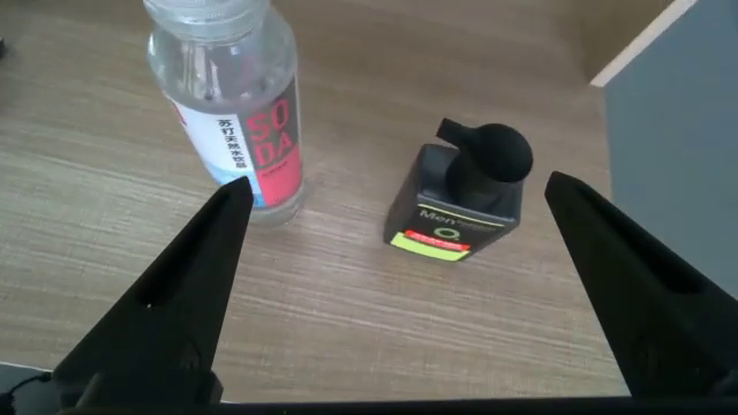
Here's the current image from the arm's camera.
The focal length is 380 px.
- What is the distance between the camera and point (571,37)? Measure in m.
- Roughly 0.410 meters
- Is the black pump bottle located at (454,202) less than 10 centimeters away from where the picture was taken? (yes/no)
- No
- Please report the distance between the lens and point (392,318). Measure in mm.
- Roughly 276 millimeters
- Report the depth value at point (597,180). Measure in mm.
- Roughly 350 millimeters
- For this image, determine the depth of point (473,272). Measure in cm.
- Roughly 29.9 centimeters
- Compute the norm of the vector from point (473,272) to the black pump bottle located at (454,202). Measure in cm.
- Roughly 10.5 centimeters
